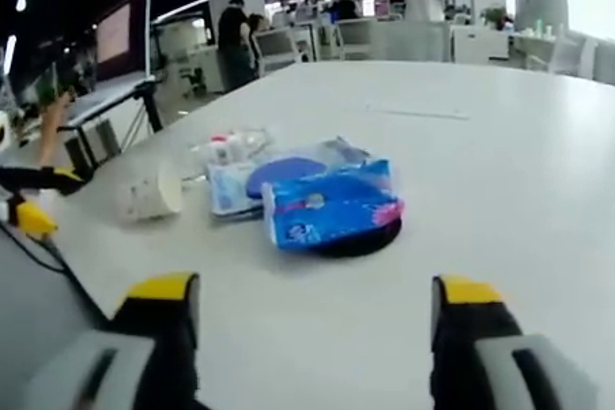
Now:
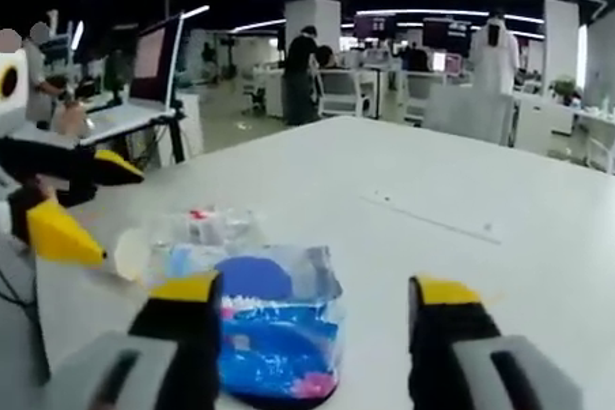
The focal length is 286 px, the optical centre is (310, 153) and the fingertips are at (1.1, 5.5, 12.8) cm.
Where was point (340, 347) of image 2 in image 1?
[395, 181]
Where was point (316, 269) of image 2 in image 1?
[339, 151]
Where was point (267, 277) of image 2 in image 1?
[301, 167]
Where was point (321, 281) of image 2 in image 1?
[348, 156]
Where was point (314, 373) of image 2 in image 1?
[384, 204]
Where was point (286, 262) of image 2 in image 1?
[311, 155]
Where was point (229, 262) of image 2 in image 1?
[260, 170]
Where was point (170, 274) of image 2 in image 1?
[216, 191]
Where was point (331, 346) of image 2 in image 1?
[388, 181]
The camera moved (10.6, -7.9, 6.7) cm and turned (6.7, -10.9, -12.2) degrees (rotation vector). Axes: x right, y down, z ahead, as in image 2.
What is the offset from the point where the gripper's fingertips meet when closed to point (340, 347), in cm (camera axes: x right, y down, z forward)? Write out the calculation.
In image 1: (395, 181)
Lens distortion: significant, but it mostly cancels in the depth
Corrected for the turn = (395, 181) rotated by (-6.7, 10.9, 12.2) degrees = (448, 244)
Parallax in x = 448 - 340 = 108 px
Pixels from centre = 448 - 310 = 138 px
Depth = (focal length · move right - pixels from centre · move ahead) / parallax = (286 · 10.6 - 138 · 6.7) / 108 = (3031.6 - 924.6) / 108 = 2107 / 108 = 19.5 cm
Right of the camera ≈ 2.5 cm
Down from the camera ≈ 15.9 cm
From the fingertips = (right, down, depth) - fingertips = (2.5, 15.9, 19.5) - (1.1, 5.5, 12.8) = (1.4, 10.4, 6.7) cm
Would closing now pinch that exact spot? no
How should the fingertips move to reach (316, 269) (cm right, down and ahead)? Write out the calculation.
In image 1: (339, 151)
Lens distortion: small
Corrected for the turn = (339, 151) rotated by (-6.7, 10.9, 12.2) degrees = (392, 197)
Parallax in x = 392 - 316 = 76 px
Pixels from centre = 392 - 310 = 82 px
Depth = (focal length · move right - pixels from centre · move ahead) / parallax = (286 · 10.6 - 82 · 6.7) / 76 = (3031.6 - 549.4) / 76 = 2482.2 / 76 = 32.7 cm
Right of the camera ≈ 0.8 cm
Down from the camera ≈ 13.9 cm
From the fingertips = (right, down, depth) - fingertips = (0.8, 13.9, 32.7) - (1.1, 5.5, 12.8) = (-0.3, 8.4, 19.9) cm
Would closing now pinch that exact spot? no
